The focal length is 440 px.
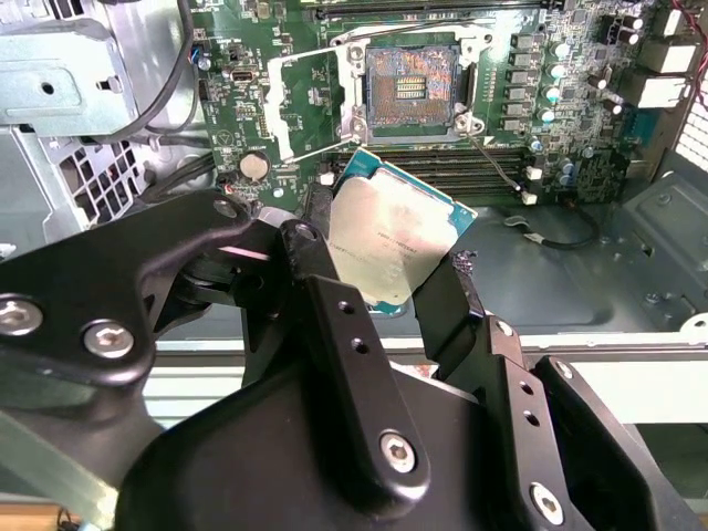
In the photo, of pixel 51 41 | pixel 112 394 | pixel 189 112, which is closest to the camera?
pixel 112 394

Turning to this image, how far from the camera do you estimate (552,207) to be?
0.337m

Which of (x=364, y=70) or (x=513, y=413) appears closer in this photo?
(x=513, y=413)

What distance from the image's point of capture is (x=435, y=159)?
317 mm

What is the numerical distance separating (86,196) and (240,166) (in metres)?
0.101

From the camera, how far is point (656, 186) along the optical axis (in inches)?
10.75

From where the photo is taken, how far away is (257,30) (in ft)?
0.893

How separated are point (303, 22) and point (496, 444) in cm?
26.9

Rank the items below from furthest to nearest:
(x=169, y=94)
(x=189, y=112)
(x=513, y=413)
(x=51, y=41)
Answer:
(x=189, y=112)
(x=169, y=94)
(x=51, y=41)
(x=513, y=413)

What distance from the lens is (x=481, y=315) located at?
0.122 meters

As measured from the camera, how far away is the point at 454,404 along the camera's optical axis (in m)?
0.085

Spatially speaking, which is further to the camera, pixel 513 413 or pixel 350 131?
pixel 350 131

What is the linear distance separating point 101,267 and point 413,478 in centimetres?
6.1

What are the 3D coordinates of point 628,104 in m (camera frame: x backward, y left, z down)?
(-0.288, -0.184, -0.105)

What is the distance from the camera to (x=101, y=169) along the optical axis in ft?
0.944

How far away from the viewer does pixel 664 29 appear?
0.829 ft

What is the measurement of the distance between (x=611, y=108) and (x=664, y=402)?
0.612 feet

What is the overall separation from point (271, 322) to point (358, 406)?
43mm

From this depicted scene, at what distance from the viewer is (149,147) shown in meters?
0.334

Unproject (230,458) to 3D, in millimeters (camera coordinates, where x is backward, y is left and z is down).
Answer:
(-59, 16, 26)

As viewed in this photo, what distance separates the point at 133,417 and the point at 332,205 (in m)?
0.088

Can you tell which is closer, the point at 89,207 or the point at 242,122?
the point at 89,207

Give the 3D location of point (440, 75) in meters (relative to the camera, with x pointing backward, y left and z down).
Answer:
(-0.282, -0.057, -0.121)
